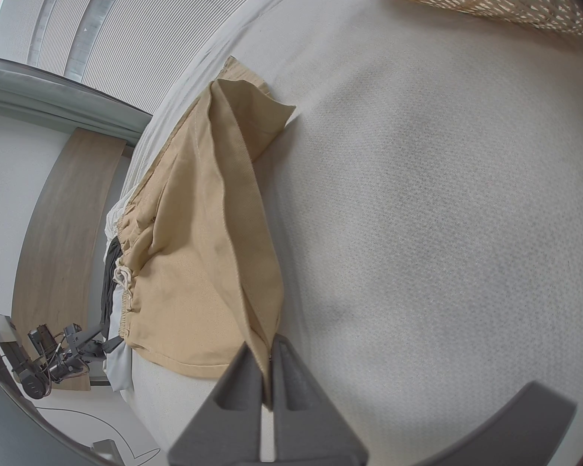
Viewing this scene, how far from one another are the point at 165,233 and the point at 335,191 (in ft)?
0.589

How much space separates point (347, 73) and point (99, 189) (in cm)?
131.2

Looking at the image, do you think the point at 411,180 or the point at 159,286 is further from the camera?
the point at 159,286

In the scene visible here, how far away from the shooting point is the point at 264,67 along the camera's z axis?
17.8cm

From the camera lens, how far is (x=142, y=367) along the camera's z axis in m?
0.236

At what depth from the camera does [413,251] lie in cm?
7.1

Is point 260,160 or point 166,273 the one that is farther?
point 166,273

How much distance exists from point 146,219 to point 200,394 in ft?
0.658

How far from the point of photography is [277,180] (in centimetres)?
12.7

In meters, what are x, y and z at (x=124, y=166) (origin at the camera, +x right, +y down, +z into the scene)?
(-1.106, -0.456, 0.967)

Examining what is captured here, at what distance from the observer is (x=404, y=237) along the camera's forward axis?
74mm

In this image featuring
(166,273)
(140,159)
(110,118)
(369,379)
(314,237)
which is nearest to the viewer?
(369,379)

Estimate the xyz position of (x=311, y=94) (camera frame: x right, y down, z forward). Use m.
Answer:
(0.017, -0.099, 0.122)

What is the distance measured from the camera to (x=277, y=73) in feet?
0.513

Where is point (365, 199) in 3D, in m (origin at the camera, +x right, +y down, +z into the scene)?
(0.034, -0.015, 0.088)

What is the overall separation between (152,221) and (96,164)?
122.0cm

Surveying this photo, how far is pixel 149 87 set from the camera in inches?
31.89

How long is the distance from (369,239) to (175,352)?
0.694 feet

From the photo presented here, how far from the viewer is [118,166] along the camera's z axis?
0.936 m

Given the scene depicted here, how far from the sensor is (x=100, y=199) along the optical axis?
76.0cm

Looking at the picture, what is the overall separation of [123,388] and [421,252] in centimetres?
55.9

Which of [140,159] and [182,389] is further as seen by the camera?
[140,159]

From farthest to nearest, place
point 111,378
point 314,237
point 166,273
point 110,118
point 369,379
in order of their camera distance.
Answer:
1. point 110,118
2. point 111,378
3. point 166,273
4. point 314,237
5. point 369,379
